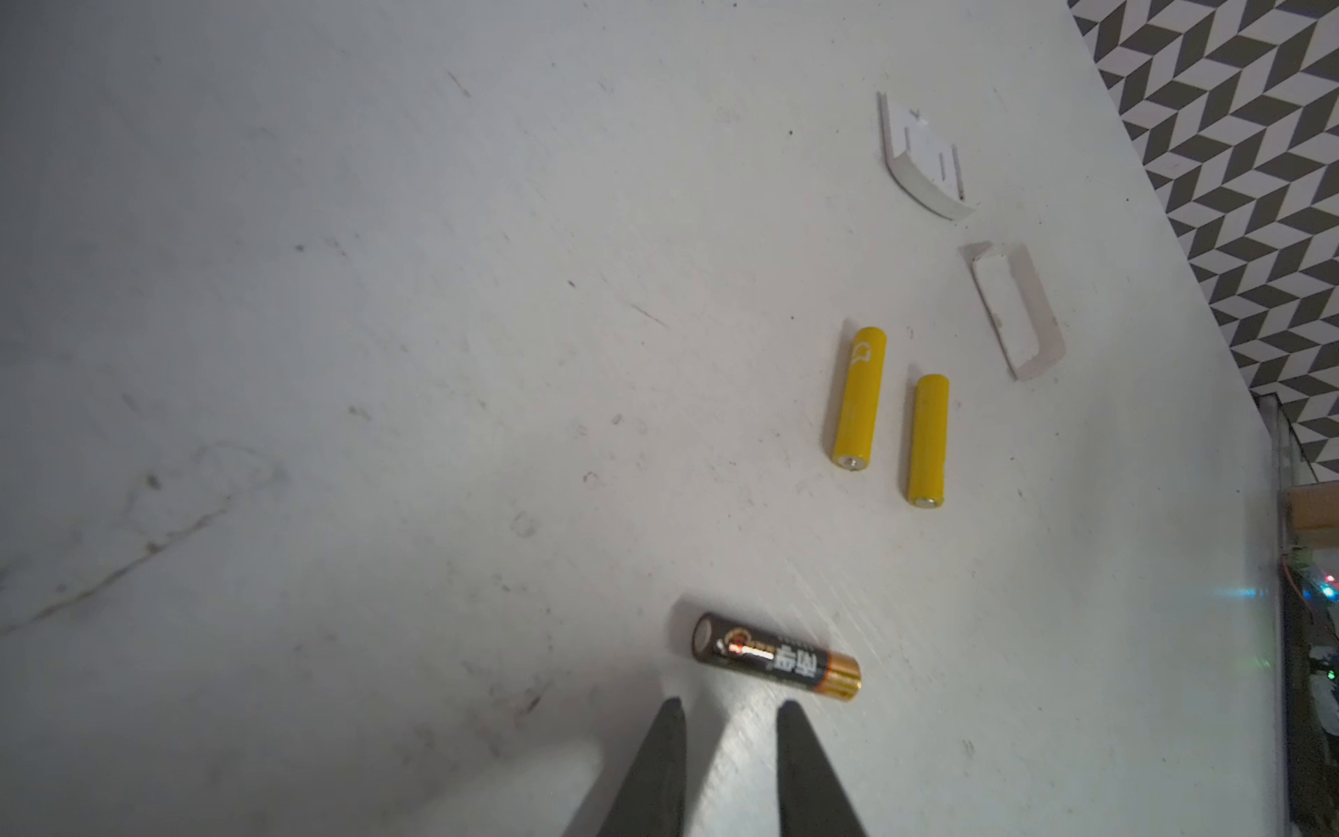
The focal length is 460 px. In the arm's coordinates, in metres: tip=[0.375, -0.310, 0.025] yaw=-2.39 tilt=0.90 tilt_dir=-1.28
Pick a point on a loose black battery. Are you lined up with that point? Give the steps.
Loose black battery: at (776, 658)
Spot straight below the gripper: (701, 724)
Gap right in the image ≈ 0.014 m
Gap up in the image ≈ 0.013 m
Image right, in the arm's axes = (cos(yaw), sin(yaw)) = (cos(-2.39), sin(-2.39)) = (-0.731, -0.683)
Image up, in the arm's axes = (-sin(yaw), cos(yaw)) = (0.683, -0.731)
Move = gap right × image right + gap up × image up = 0.014 × (-0.731, -0.683) + 0.013 × (0.683, -0.731) = (-0.001, -0.019) m
Target = tip + move = (0.375, -0.310) + (-0.001, -0.019) = (0.374, -0.329) m
Distance to move = √((-0.001)² + (-0.019)²) = 0.019 m
Lined up (within 0.02 m)? 0.019 < 0.02, so yes
